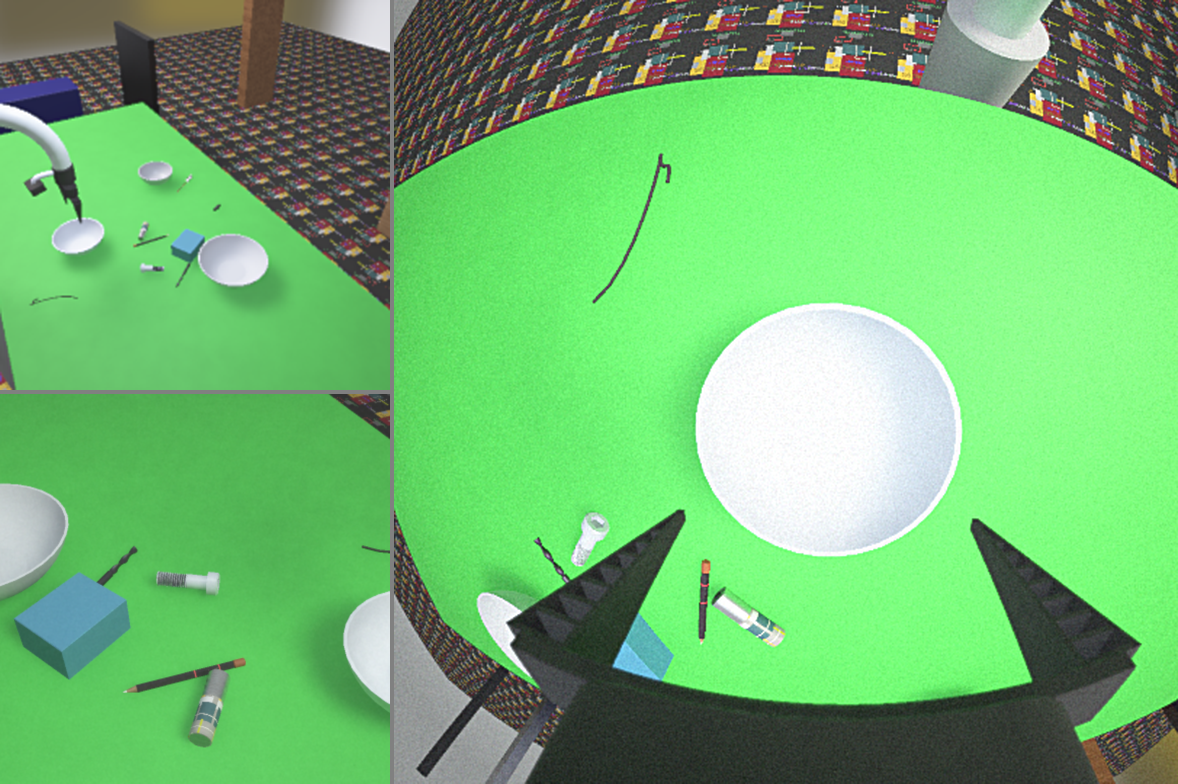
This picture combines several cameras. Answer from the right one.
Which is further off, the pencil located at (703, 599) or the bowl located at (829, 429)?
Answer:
pencil
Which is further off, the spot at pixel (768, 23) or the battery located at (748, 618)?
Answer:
spot at pixel (768, 23)
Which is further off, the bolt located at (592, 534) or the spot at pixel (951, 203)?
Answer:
bolt located at (592, 534)
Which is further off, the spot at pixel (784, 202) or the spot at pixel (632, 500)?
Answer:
spot at pixel (632, 500)
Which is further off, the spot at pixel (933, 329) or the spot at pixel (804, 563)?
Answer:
spot at pixel (804, 563)
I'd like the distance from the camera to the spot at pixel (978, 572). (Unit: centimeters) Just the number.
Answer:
25.9
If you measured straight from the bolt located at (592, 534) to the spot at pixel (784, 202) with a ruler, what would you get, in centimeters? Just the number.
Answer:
30.4
